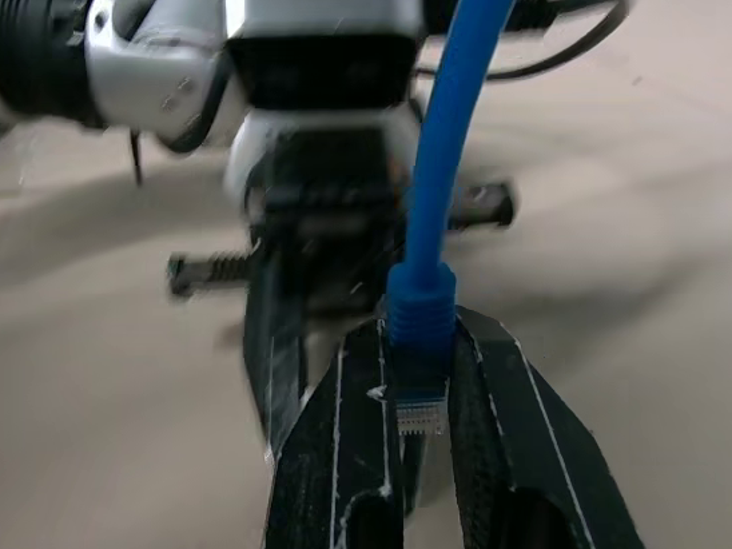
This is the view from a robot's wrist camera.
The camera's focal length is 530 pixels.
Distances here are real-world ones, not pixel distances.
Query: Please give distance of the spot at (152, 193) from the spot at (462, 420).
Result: ~22.4 cm.
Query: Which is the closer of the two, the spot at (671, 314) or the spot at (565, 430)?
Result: The spot at (565, 430).
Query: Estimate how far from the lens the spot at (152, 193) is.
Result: ~25.8 cm.
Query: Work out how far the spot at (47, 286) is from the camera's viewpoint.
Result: ~20.9 cm.
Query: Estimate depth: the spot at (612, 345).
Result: ~15.1 cm.
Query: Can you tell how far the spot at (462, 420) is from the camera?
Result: ~7.8 cm.
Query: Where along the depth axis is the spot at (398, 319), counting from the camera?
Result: ~8.0 cm.
